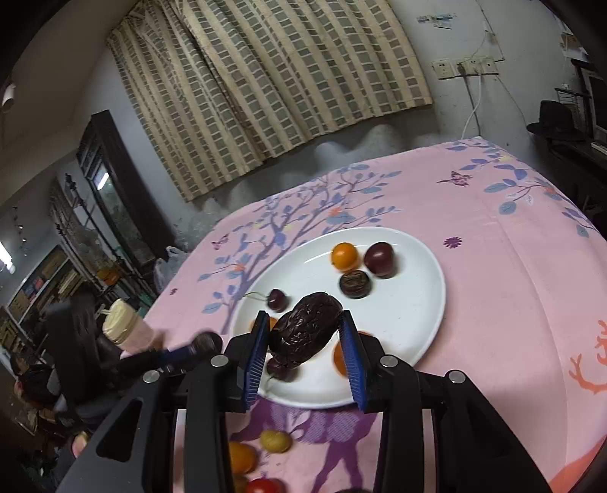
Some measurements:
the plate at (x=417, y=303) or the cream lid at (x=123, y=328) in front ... the plate
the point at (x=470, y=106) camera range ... 66.5 cm
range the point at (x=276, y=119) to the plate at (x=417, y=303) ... 90.4 cm
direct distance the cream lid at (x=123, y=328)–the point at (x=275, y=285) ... 29.3 cm
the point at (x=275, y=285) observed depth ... 34.2 cm
